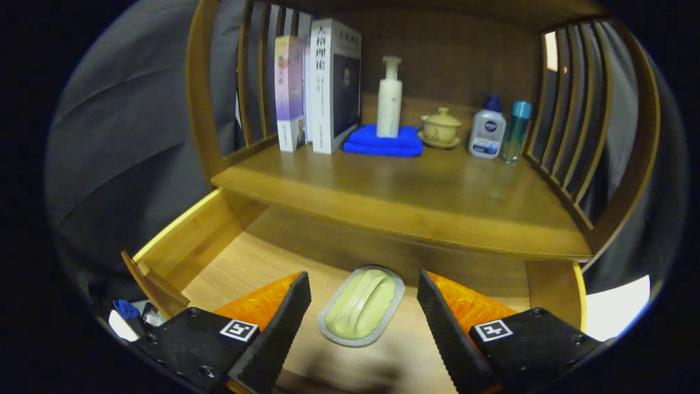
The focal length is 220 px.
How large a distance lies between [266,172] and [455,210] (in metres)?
0.263

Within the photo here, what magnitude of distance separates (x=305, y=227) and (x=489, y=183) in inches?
11.95

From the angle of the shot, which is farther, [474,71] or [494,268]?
[474,71]

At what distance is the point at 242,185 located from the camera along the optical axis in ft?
0.920

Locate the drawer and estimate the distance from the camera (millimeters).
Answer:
[215,254], 302 millimeters

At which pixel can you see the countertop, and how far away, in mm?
(405, 197), 251 mm

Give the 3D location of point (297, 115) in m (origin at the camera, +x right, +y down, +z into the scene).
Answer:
(-0.092, -0.159, 0.350)

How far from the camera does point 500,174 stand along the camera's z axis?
0.298 metres

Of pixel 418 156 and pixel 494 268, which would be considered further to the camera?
pixel 418 156

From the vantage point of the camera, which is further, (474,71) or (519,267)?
(474,71)

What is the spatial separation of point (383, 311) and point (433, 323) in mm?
141

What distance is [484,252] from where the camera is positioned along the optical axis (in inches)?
6.89

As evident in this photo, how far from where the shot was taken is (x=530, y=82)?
286mm

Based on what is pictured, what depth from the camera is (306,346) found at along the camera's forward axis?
0.193 m

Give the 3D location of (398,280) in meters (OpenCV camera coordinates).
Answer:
(0.061, 0.124, 0.263)

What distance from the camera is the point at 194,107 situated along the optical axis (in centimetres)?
22.4

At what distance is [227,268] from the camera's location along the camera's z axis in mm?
287

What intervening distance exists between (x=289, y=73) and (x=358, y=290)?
1.198ft

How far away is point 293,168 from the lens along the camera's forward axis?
320 millimetres

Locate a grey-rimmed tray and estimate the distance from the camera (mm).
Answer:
[360,305], 212 mm
